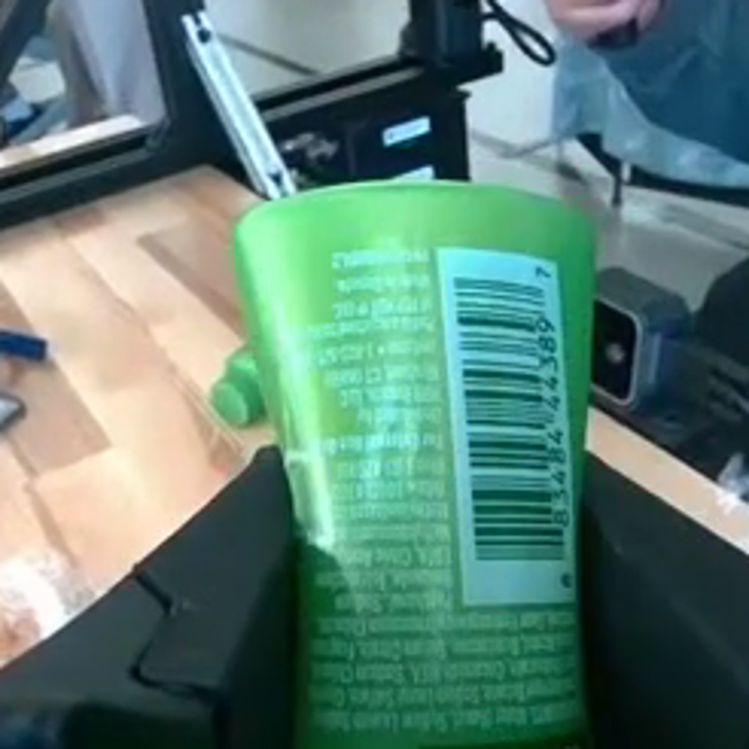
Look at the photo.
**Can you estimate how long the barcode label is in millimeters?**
End to end, the barcode label spans about 32 mm.

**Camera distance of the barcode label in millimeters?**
The camera sees the barcode label at a depth of 91 mm.

